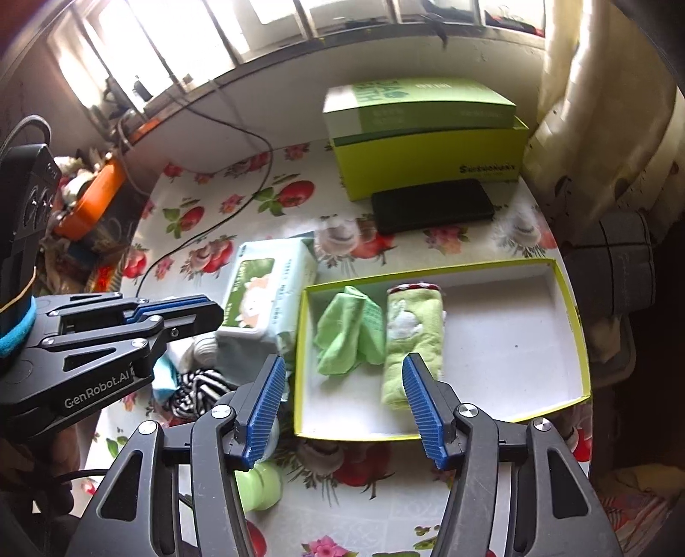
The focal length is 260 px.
Prompt: How much larger is the depth of point (314,96) than that of point (393,311), in centimeters? Round it. Digits only.
Response: 13

Prompt: How far into the scene is point (357,84), counting from the camera, in centimeters? Round it. Digits only.
Response: 31

Prompt: Distance of point (168,223) from the lens, in centimeters? Round it. Digits only.
Response: 48

Prompt: Determine whether point (174,388) is located at a distance greater than 49 cm from the camera.
Response: No.

Prompt: How much farther into the scene does point (308,136) lie than point (347,425), in centimeters? Round it. Digits only.
Response: 23

